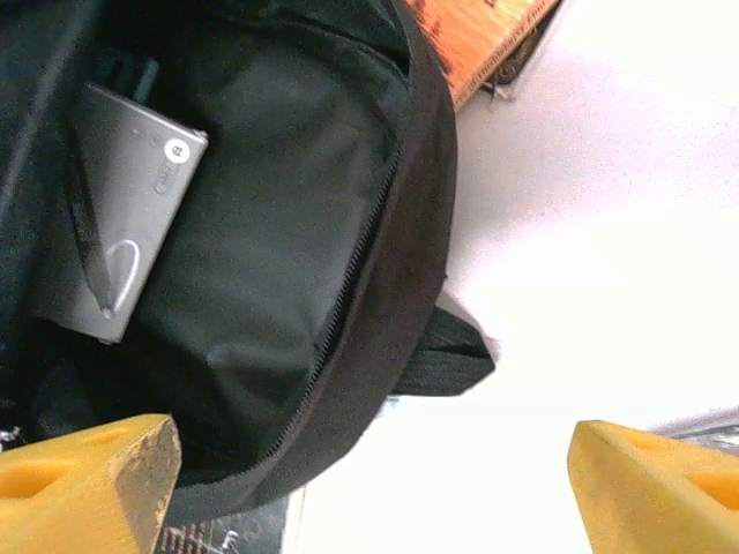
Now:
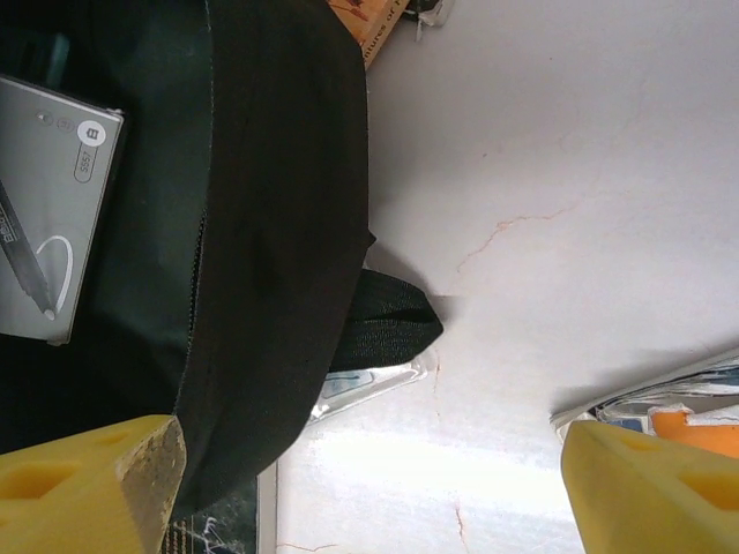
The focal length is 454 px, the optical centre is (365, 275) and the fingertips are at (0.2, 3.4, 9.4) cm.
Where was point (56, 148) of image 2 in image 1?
[143, 160]
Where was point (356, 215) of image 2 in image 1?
[443, 254]
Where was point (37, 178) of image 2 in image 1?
[121, 185]
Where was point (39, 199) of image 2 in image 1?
[119, 204]
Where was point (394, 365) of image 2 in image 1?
[446, 395]
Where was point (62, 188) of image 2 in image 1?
[142, 197]
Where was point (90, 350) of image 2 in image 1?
[139, 352]
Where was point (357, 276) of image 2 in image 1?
[431, 310]
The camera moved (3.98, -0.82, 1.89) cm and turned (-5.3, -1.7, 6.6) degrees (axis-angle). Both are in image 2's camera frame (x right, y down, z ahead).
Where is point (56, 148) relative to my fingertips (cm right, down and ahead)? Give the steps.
Match in image 1: (143, 160)
Lens distortion: small
With the camera's turn undone = (143, 160) rotated by (5.3, 1.7, -6.6) degrees = (140, 142)
Shift in x = 140 - 56 = 84 px
Pixels from centre = 140 - 365 = -225 px
Depth = (focal length * move right - pixels from centre * move ahead) / shift = (454 * 3.98 - (-225) * 1.89) / 84 = (1806.92 - (-425.25)) / 84 = 2232.17 / 84 = 26.6 cm
Right of the camera ≈ -18.4 cm
Down from the camera ≈ -7.6 cm
Offset = (right, down, depth) - fingertips = (-18.4, -7.6, 26.6) - (0.2, 3.4, 9.4) = (-18.6, -11.0, 17.2) cm
Between the fingers? no
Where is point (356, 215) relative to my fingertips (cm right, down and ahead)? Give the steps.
Match in image 1: (443, 254)
Lens distortion: small
With the camera's turn undone = (443, 254) rotated by (5.3, 1.7, -6.6) degrees = (452, 202)
Shift in x = 452 - 356 = 96 px
Pixels from centre = 452 - 365 = 87 px
Depth = (focal length * move right - pixels from centre * move ahead) / shift = (454 * 3.98 - 87 * 1.89) / 96 = (1806.92 - 164.43) / 96 = 1642.49 / 96 = 17.1 cm
Right of the camera = (x - centre x) * depth / focal length = (356 - 365) * 17.1 / 454 = -0.3 cm
Down from the camera = (y - centre y) * depth / focal length = (215 - 275) * 17.1 / 454 = -2.3 cm
Offset = (right, down, depth) - fingertips = (-0.3, -2.3, 17.1) - (0.2, 3.4, 9.4) = (-0.5, -5.7, 7.7) cm
Between the fingers? no
